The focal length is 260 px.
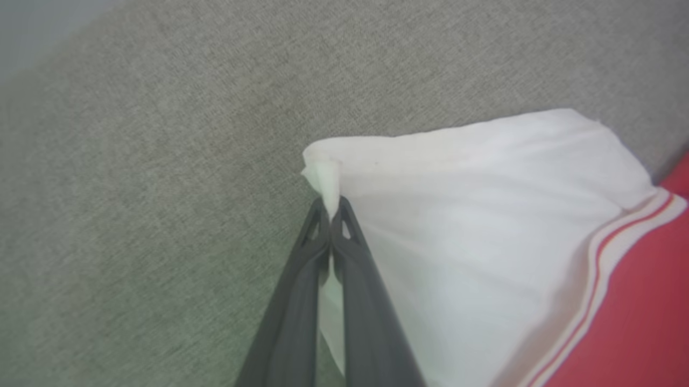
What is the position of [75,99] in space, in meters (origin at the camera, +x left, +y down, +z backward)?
(0.122, -0.039, -0.114)

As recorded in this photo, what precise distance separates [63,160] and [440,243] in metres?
0.17

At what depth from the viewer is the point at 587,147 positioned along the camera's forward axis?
0.384 feet

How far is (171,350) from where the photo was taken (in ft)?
0.33

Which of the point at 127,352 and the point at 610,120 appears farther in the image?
the point at 610,120

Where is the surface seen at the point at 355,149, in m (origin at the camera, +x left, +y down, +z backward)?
(-0.005, -0.015, -0.111)

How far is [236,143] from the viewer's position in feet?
0.36

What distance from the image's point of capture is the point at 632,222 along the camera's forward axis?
11.3 centimetres

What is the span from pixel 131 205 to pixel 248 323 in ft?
0.22

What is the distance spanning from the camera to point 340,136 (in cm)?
11.2

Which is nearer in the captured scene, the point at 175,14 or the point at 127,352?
the point at 127,352

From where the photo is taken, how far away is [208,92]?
0.374ft

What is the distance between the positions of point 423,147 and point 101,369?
0.16 metres

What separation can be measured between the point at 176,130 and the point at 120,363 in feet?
0.31

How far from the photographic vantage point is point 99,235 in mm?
104

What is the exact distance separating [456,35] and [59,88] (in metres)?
0.19

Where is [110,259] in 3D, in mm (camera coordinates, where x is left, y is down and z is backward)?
(94, 31, -103)

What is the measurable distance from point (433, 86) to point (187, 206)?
11.6 cm

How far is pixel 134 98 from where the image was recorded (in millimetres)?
114

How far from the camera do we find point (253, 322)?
10.2 centimetres
